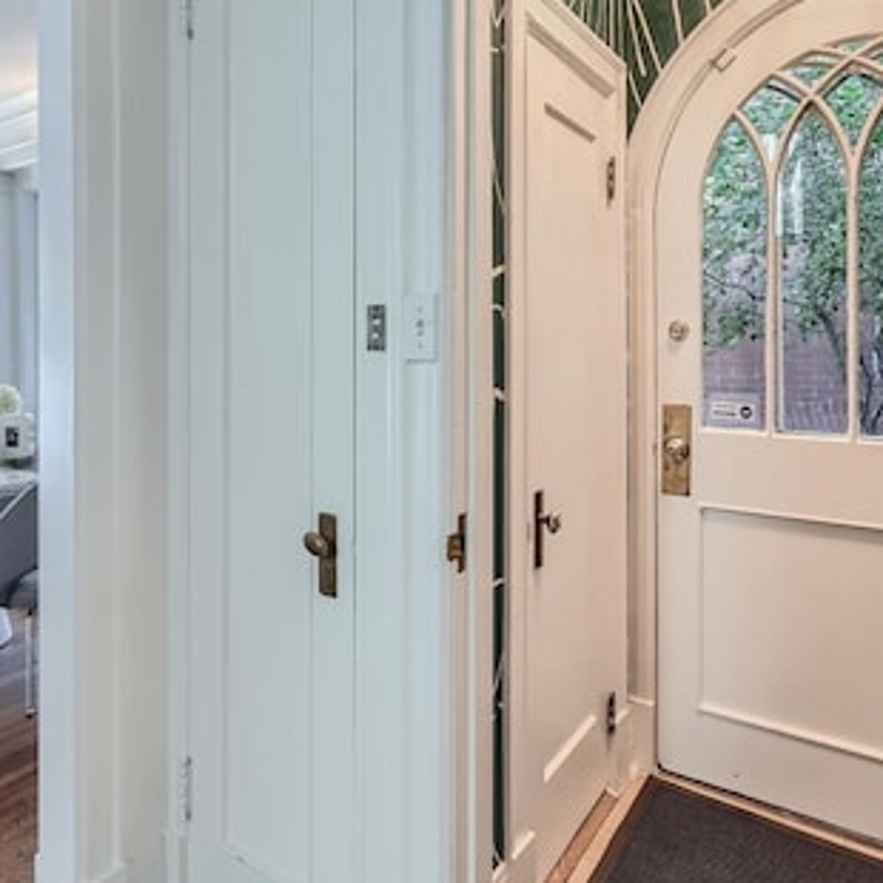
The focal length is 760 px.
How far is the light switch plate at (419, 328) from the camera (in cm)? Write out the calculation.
Endpoints: (421, 293), (421, 362)
Physical size ≈ 11.4 cm
Apparent size = 362 - 293 = 69 px
Distance from the camera = focal length · physical size / apparent size = 760 · 11.4 / 69 = 125.6 cm
